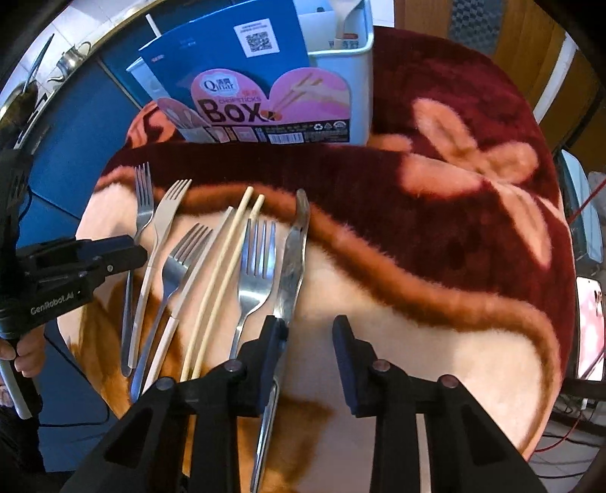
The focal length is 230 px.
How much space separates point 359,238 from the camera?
0.133 m

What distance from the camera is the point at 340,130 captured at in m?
0.144

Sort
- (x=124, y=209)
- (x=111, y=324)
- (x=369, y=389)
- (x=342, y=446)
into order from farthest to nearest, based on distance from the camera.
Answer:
(x=124, y=209), (x=111, y=324), (x=342, y=446), (x=369, y=389)

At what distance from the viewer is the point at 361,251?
0.131 metres

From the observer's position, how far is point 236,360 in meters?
0.078

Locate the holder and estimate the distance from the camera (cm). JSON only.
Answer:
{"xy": [360, 76], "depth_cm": 10.1}

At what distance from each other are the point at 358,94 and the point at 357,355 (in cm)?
14.5

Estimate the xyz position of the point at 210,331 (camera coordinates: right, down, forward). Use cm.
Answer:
(-6.0, 4.4, 13.6)

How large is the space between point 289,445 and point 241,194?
17.0 centimetres

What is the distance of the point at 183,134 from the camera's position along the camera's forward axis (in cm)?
18.1

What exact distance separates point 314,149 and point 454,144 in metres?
0.127

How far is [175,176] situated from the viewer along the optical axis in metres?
0.180

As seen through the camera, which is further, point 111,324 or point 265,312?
point 111,324

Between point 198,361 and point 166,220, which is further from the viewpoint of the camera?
point 166,220

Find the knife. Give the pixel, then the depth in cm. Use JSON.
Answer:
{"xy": [293, 257], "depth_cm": 13.5}

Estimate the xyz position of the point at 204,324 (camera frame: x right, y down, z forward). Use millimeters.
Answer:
(-65, 40, 139)

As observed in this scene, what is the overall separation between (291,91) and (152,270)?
0.165 m

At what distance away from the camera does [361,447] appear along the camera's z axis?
0.100m

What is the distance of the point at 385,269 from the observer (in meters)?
0.126
